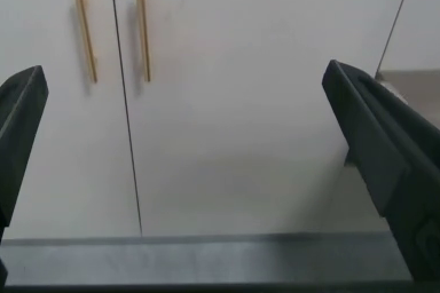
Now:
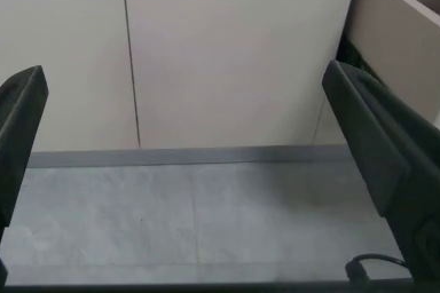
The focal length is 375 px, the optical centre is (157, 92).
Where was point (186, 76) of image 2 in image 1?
[189, 174]
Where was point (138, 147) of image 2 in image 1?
[139, 234]
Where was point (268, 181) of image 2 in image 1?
[272, 261]
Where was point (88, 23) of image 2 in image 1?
[88, 131]
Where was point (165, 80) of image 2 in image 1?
[167, 178]
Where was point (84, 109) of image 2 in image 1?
[83, 201]
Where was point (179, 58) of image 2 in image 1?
[182, 160]
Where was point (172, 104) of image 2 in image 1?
[174, 197]
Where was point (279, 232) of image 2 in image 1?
out of view
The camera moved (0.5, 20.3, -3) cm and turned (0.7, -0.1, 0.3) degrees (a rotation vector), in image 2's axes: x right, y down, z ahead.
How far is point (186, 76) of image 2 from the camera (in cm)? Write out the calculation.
Match in image 1: (189, 174)
Lens distortion: small
With the camera's turn undone = (189, 174) rotated by (-0.7, 0.1, -0.3) degrees = (190, 179)
Disparity in y = 179 - 76 = 103 px
Pixels from centre = 179 - 92 = 87 px
Depth = (focal length · move down - pixels from centre · move ahead) / disparity = (375 · 20.3 - 87 · (-3)) / 103 = (7612.5 - (-261)) / 103 = 7873.5 / 103 = 76.4 cm
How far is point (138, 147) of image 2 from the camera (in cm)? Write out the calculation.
Match in image 1: (139, 234)
Lens distortion: small
With the camera's turn undone = (139, 234) rotated by (-0.7, 0.1, -0.3) degrees = (140, 239)
Disparity in y = 239 - 147 = 92 px
Pixels from centre = 239 - 92 = 147 px
Depth = (focal length · move down - pixels from centre · move ahead) / disparity = (375 · 20.3 - 147 · (-3)) / 92 = (7612.5 - (-441)) / 92 = 8053.5 / 92 = 87.5 cm
